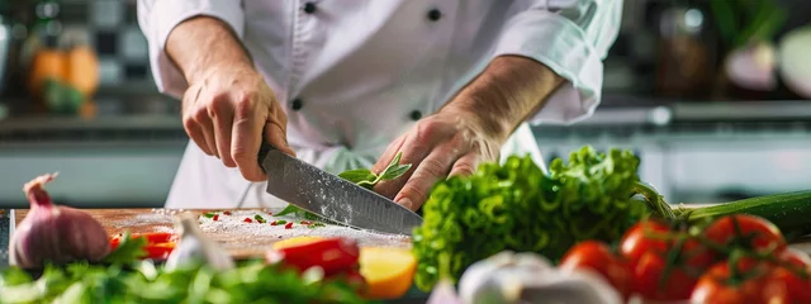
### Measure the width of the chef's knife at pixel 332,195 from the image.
Approx. 0.04 meters

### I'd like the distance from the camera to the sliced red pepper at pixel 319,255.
Approx. 1.34 meters

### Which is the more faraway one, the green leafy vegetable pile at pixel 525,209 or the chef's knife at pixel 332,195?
The chef's knife

